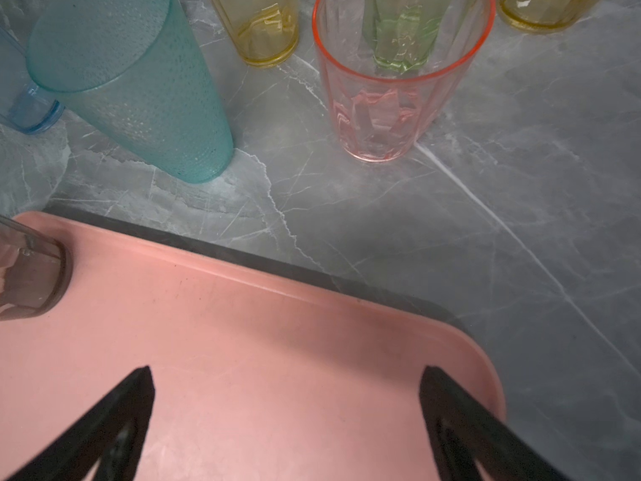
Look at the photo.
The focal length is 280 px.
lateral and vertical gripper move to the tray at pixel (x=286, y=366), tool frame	4 millimetres right; 72 millimetres down
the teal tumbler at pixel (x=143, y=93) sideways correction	65 millimetres left
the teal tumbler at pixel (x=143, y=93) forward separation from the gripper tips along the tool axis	86 millimetres
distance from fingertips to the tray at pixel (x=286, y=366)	94 millimetres
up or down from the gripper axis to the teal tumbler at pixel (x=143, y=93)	up
